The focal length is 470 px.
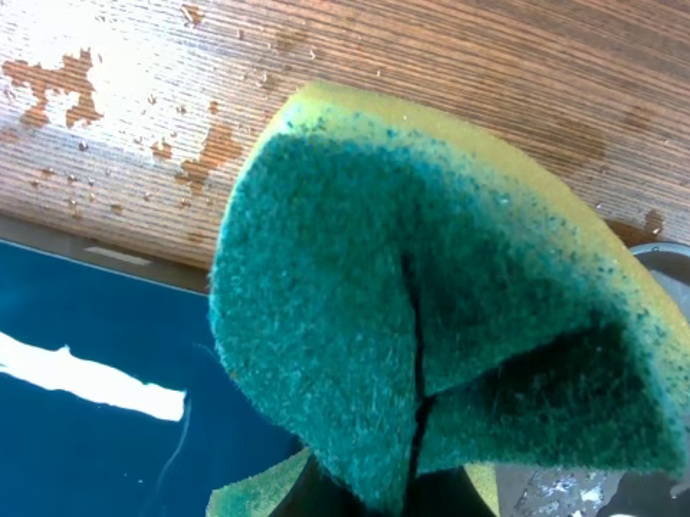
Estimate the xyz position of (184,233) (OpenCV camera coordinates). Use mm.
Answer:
(-68, -11, 206)

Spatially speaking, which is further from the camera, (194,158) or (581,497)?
(581,497)

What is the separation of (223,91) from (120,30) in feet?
0.143

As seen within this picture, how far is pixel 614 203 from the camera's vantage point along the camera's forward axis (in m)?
0.202

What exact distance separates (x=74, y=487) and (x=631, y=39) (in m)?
0.325

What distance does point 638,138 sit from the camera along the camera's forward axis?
0.195m

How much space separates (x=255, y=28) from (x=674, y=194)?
0.198 m

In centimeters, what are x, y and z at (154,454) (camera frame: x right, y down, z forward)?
(-9.0, 9.3, 23.0)

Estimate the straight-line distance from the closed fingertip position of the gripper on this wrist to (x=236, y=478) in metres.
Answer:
0.168

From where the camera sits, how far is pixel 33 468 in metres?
0.230

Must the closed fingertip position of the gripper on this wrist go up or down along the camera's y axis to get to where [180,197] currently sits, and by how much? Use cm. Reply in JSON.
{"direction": "up", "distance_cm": 5.9}

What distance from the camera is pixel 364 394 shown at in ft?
0.208

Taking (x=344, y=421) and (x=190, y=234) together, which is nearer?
(x=344, y=421)

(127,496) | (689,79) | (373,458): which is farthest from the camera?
(127,496)

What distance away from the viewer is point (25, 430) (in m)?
0.226

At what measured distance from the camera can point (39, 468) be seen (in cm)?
23.0

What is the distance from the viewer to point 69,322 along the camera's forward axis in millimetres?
213

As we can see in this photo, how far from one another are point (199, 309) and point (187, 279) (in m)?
0.022

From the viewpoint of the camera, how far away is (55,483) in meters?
0.233

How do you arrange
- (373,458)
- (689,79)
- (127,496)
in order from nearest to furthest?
(373,458) < (689,79) < (127,496)

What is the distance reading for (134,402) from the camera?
0.223 metres

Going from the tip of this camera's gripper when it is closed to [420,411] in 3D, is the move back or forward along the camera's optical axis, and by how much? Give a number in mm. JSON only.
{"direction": "back", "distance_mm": 30}

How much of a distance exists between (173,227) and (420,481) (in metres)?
0.171

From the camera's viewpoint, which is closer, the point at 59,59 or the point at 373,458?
the point at 373,458

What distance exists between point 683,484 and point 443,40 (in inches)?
10.35

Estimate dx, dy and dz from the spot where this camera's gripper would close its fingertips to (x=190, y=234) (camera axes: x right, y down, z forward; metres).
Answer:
(-0.073, -0.044, 0.111)

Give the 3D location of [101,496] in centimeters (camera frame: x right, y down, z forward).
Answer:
(-11.7, 11.5, 23.4)
